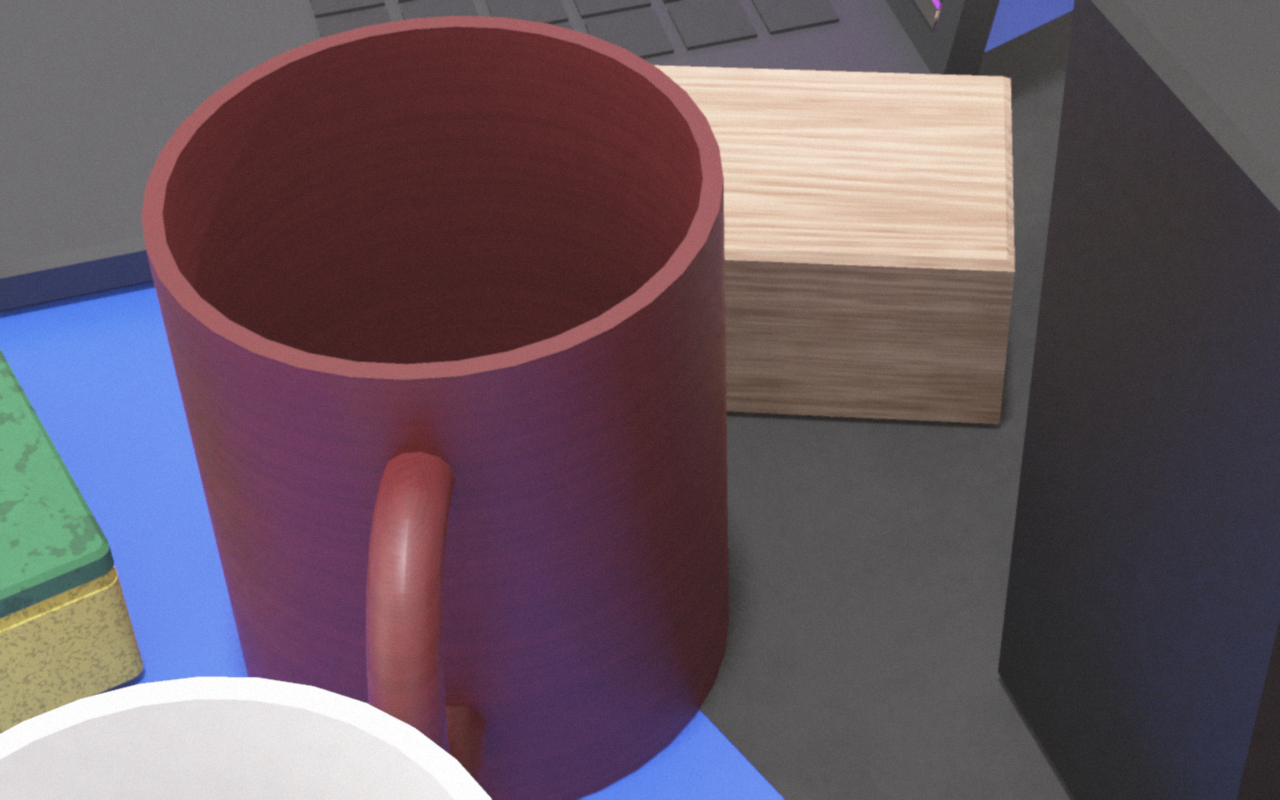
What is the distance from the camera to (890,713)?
0.382 m

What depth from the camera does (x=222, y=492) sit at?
34.1 centimetres

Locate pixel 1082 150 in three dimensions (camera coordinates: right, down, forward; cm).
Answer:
(5.8, -3.3, 30.2)

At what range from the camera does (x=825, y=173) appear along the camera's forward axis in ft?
1.386

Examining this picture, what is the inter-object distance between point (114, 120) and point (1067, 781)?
0.819ft

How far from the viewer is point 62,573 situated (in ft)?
1.208

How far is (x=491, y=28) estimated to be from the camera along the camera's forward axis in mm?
361

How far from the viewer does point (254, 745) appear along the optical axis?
25.5cm

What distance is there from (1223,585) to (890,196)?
0.458ft

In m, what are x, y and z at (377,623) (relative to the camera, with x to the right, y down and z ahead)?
(-0.034, 0.029, 0.297)

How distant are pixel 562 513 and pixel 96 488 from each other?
136mm

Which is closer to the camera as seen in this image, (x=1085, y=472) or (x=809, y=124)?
(x=1085, y=472)

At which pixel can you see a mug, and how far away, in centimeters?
(520, 452), 31.5 centimeters

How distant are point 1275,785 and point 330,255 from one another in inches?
6.85

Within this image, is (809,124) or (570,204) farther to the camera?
(809,124)

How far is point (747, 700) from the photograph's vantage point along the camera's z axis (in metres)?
0.385

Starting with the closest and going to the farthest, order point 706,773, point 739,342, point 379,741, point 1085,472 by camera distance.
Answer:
1. point 379,741
2. point 1085,472
3. point 706,773
4. point 739,342

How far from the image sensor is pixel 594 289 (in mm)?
391
